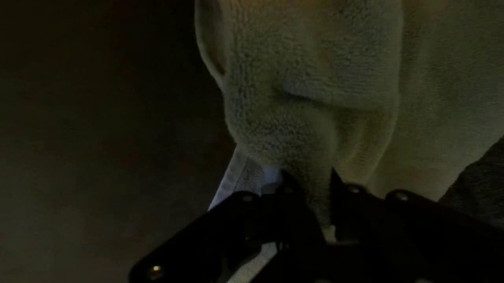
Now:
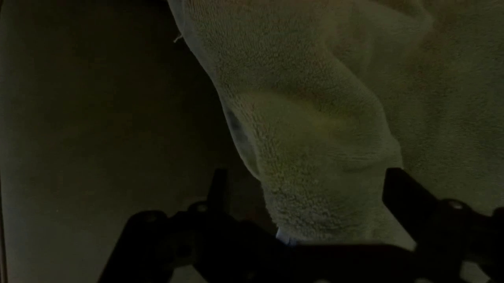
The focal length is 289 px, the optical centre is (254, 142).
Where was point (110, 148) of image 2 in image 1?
[2, 75]
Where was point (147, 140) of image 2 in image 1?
[59, 68]
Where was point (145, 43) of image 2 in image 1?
out of view
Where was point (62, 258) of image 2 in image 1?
out of view
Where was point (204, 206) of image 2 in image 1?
on the gripper
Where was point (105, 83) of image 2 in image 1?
out of view
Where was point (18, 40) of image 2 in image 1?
out of view
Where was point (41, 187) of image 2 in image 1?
out of view
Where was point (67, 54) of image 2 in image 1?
out of view
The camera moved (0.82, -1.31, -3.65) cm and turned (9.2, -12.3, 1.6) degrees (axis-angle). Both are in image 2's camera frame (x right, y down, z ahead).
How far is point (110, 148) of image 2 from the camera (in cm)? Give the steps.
In image 1: (2, 75)
Lens distortion: small
With the camera's turn undone = (2, 75) rotated by (-9.2, 12.3, -1.6) degrees = (98, 134)
Shift in y = 134 − 148 = -14 px
Pixels from centre = 134 − 142 = -8 px
Depth = (focal length × move down − pixels from centre × move ahead) ÷ shift = (289 × (-1.31) − (-8) × (-3.65)) ÷ (-14) = (-378.59 − 29.2) ÷ (-14) = -407.79 ÷ (-14) = 29.1 cm
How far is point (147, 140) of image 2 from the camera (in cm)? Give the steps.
In image 1: (59, 68)
Lens distortion: small
With the camera's turn undone = (59, 68) rotated by (-9.2, 12.3, -1.6) degrees = (141, 125)
Shift in y = 125 − 140 = -15 px
Pixels from centre = 125 − 142 = -17 px
Depth = (focal length × move down − pixels from centre × move ahead) ÷ shift = (289 × (-1.31) − (-17) × (-3.65)) ÷ (-15) = (-378.59 − 62.05) ÷ (-15) = -440.64 ÷ (-15) = 29.4 cm
